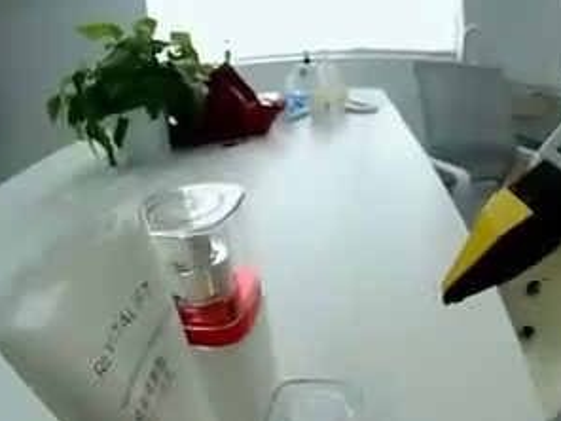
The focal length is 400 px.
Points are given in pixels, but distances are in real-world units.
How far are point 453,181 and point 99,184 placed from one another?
3.198 ft

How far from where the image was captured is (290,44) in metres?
2.192

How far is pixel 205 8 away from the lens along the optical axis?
214.5cm

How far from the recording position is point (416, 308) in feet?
1.069

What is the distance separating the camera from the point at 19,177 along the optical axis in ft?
3.450

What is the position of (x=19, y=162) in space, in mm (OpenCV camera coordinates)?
(-1931, -462, 2555)

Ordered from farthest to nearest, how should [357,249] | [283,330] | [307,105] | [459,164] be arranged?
[459,164]
[307,105]
[357,249]
[283,330]

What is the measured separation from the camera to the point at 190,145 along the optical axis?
0.969 metres

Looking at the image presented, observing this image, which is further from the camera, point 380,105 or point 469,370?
point 380,105

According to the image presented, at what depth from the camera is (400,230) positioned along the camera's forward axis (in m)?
0.460

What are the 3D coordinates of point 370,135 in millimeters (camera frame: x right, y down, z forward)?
(202, -176, 899)

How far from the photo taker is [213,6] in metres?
2.139

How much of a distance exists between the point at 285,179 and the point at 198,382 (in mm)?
555

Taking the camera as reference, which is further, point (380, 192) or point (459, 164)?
point (459, 164)

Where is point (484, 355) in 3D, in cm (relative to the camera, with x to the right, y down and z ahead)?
(15.6, 10.4, 26.4)

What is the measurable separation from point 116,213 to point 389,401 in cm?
22.2

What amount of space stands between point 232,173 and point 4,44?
2.667 metres

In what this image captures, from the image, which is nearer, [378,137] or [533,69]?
[378,137]

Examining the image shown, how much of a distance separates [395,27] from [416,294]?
2.110 meters

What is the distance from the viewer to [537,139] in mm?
1826

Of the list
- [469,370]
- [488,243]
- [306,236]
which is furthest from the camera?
[306,236]

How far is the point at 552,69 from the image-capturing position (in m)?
1.869

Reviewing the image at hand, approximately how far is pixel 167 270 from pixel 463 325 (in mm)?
262
